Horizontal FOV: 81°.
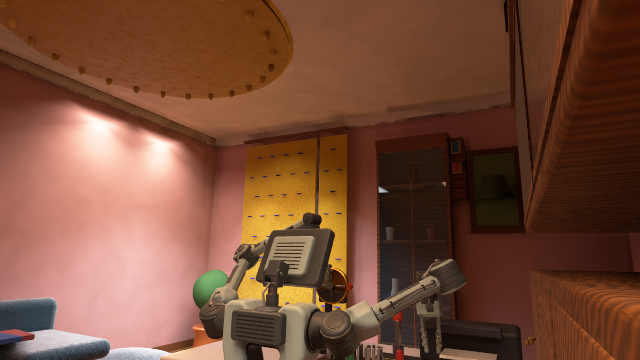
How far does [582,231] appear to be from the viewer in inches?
116.24

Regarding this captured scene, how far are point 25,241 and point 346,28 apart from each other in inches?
132.03

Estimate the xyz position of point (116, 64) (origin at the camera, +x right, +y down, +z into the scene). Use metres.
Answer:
(-1.109, -0.629, 2.058)

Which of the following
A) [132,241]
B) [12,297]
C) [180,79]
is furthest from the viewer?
[132,241]

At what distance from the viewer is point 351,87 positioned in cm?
389.6

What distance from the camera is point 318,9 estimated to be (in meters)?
2.69

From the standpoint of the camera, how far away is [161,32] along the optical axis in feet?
5.75

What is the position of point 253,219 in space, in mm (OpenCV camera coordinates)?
(-874, 519, 4962)

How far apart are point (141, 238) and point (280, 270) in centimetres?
388.8

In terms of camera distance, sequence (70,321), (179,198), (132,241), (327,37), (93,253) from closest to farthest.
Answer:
(327,37)
(70,321)
(93,253)
(132,241)
(179,198)

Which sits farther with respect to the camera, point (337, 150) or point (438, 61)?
point (337, 150)

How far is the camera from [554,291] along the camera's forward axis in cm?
113.4

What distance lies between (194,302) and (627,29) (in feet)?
17.74

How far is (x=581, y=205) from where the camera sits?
1.68m

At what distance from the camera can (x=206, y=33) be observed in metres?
1.75

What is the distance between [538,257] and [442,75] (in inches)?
76.72

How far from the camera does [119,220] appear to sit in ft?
13.80

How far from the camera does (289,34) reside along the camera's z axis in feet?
5.87

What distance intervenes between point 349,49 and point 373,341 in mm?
3025

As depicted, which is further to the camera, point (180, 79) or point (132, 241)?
point (132, 241)

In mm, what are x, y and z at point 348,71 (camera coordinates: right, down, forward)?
(269, -1025, 3567)

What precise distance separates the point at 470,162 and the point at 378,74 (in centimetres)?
135.7
